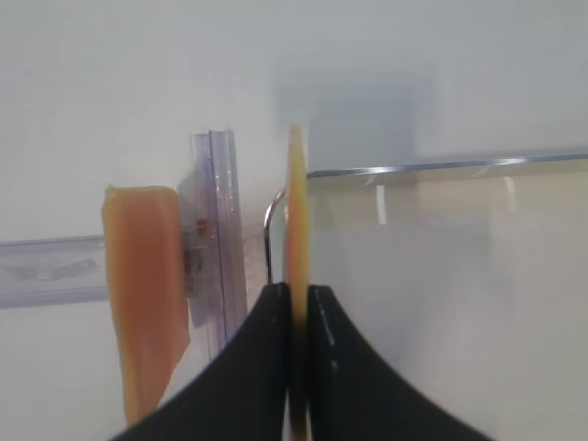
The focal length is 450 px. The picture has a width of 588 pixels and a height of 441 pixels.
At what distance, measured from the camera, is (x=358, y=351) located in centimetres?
8.4

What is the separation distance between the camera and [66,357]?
244 mm

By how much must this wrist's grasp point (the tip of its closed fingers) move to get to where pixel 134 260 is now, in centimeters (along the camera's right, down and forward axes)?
(-5.6, -0.7, 3.4)

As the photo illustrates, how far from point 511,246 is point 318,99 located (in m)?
0.131

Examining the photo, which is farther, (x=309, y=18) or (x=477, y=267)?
(x=477, y=267)

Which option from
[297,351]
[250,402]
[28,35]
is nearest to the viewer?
[250,402]

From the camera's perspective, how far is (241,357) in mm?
81

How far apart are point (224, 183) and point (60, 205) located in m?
0.085

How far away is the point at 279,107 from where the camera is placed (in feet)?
0.760

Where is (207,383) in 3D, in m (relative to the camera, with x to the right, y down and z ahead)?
(-0.014, 0.030, 0.073)

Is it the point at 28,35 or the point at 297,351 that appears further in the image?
the point at 28,35

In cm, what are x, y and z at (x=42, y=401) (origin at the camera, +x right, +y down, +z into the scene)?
(-13.7, 10.9, 24.7)

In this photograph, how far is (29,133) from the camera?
0.230m

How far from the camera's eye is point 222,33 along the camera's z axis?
22.7 centimetres

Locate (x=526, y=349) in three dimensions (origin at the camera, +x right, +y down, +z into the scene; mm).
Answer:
(129, 83, 252)

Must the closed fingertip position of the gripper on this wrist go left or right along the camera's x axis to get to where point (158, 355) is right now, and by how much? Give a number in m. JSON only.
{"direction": "left", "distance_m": 0.055}

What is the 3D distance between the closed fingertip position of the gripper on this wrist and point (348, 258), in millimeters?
127

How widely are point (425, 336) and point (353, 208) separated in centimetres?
8.3

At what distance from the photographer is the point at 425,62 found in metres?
0.231

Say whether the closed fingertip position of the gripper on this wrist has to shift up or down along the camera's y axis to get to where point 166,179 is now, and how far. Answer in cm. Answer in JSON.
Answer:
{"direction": "up", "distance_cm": 3.9}

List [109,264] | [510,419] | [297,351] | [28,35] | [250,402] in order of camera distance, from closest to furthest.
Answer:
1. [250,402]
2. [297,351]
3. [109,264]
4. [28,35]
5. [510,419]

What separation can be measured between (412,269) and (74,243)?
18.0 centimetres

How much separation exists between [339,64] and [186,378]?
188mm

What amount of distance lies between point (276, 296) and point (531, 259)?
0.193 meters

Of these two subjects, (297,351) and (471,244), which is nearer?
(297,351)

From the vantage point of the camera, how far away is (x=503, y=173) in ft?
0.789

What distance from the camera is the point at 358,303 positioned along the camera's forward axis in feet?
0.814
